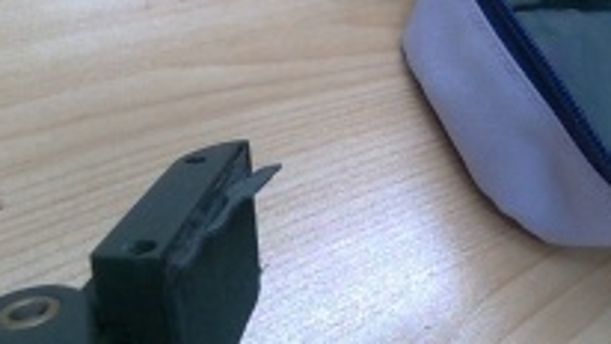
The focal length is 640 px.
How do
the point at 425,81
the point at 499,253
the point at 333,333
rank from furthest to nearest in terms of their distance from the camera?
the point at 425,81 > the point at 499,253 > the point at 333,333

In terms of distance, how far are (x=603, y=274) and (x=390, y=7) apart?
119mm

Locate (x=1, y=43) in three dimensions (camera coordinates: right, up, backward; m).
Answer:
(-0.084, 0.036, -0.196)

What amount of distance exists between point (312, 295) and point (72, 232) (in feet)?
0.20

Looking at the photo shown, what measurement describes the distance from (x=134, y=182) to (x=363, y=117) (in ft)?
0.23

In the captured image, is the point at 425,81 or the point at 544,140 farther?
the point at 425,81

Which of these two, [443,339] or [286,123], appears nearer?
[443,339]

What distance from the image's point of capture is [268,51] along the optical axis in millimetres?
211

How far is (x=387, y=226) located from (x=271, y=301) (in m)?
0.04

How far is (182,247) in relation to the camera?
7.8 cm

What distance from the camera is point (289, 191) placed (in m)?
0.18

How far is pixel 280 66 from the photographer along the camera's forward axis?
208mm

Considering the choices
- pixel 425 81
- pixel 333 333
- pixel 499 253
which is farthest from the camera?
pixel 425 81

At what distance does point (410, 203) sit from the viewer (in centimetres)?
18.5

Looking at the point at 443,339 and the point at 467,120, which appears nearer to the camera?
the point at 443,339

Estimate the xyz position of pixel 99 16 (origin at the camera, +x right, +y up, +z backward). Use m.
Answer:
(-0.062, 0.047, -0.208)

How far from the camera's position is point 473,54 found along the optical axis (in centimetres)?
18.0

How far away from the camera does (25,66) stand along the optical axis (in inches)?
7.60

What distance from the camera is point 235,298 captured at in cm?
9.4

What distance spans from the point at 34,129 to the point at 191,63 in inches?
1.88

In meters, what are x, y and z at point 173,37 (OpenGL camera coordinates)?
(-0.040, 0.042, -0.208)

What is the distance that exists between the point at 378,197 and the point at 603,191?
6.3cm

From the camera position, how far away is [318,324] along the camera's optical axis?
0.16 metres
